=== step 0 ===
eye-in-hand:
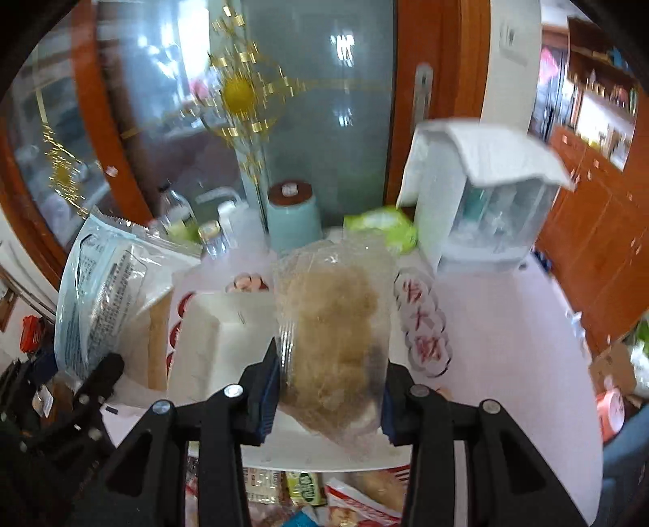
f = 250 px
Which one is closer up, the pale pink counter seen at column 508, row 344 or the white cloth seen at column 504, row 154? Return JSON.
{"value": "white cloth"}
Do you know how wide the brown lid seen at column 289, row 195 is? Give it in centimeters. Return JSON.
{"value_cm": 8.6}
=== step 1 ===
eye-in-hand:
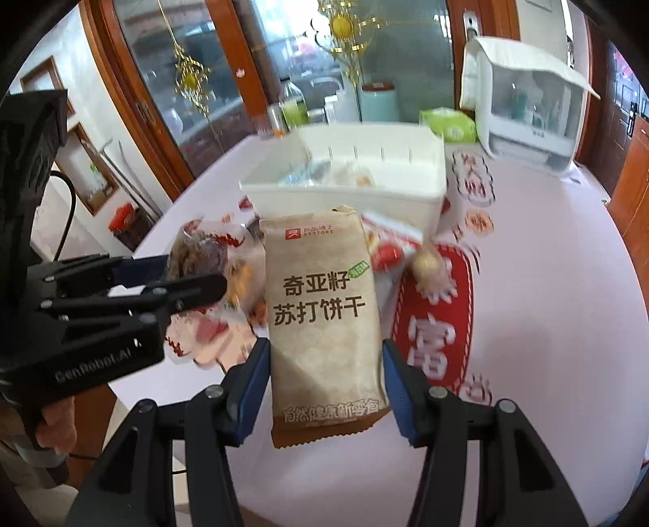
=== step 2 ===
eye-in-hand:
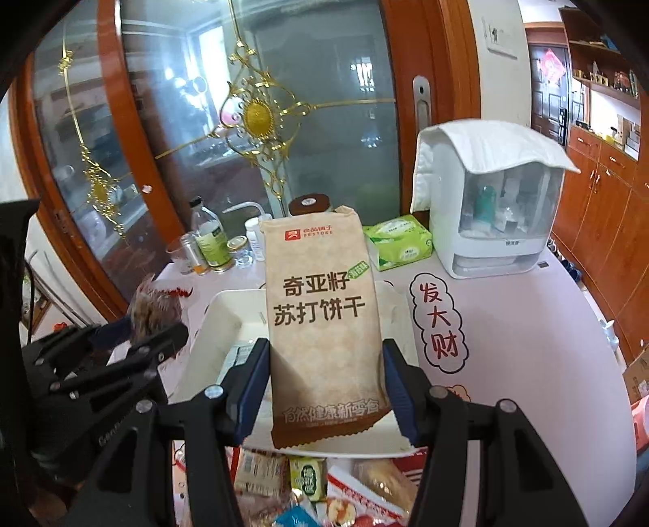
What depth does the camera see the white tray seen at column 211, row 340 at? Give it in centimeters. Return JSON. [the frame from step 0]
{"value_cm": 38.9}
